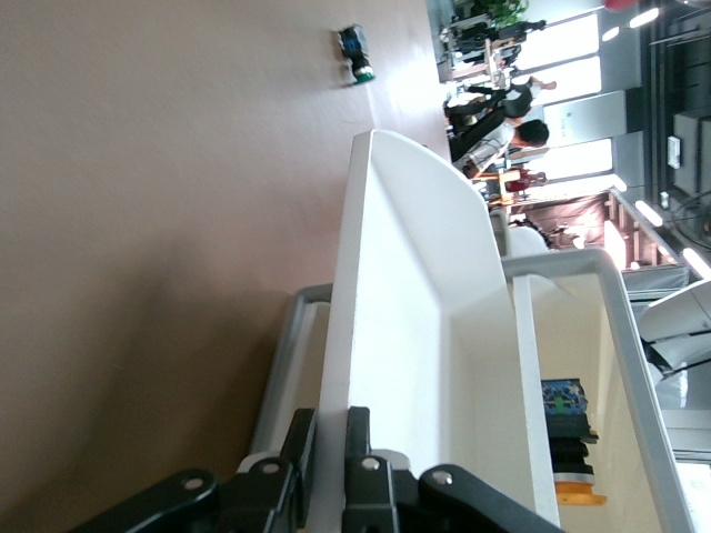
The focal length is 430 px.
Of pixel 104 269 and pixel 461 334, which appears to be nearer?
pixel 104 269

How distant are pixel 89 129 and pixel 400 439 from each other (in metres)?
0.256

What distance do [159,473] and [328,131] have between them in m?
0.433

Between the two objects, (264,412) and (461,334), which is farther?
(461,334)

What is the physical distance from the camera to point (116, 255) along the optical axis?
0.833ft

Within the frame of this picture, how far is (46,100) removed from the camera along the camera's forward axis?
226 millimetres

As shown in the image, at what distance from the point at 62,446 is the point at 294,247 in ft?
0.894

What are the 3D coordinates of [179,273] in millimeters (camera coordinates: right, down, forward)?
(-125, 2, 298)

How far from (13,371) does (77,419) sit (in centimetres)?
4.1

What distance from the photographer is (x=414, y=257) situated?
34.5 centimetres

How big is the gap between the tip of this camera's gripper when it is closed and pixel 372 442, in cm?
7.0

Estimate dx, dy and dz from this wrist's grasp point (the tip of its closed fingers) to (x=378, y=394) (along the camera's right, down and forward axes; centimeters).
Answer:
(2.1, 0.8, 8.2)

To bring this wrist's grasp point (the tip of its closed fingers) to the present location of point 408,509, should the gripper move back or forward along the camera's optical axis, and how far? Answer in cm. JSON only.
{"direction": "back", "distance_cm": 5.7}

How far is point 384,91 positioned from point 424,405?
27.29 inches

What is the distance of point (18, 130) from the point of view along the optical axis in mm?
212

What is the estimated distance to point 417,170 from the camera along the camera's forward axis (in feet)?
0.965

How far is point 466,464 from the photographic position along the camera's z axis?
1.025ft

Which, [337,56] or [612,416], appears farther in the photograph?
[337,56]

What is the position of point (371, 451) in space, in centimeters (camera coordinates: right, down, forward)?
(0.4, 5.7, 13.5)

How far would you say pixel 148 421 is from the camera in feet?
0.859

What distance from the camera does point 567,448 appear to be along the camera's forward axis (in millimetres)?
292

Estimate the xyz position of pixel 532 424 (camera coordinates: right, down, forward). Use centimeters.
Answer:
(11.4, 10.1, 28.1)

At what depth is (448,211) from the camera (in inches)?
12.69

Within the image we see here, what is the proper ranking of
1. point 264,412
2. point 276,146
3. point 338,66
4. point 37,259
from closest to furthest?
point 37,259, point 264,412, point 276,146, point 338,66

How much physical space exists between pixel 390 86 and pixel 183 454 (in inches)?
31.13

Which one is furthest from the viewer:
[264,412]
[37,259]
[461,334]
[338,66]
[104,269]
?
[338,66]

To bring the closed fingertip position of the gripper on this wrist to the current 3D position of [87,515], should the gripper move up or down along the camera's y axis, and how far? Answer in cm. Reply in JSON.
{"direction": "down", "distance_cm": 6.5}
